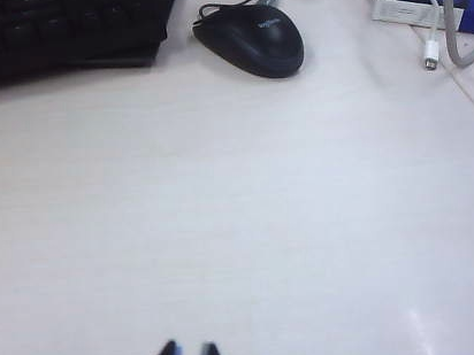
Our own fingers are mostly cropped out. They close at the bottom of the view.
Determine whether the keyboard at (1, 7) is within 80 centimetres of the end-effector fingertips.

yes

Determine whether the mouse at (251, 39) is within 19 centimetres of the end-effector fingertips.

no

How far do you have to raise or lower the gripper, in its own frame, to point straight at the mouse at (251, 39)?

4.8 centimetres down

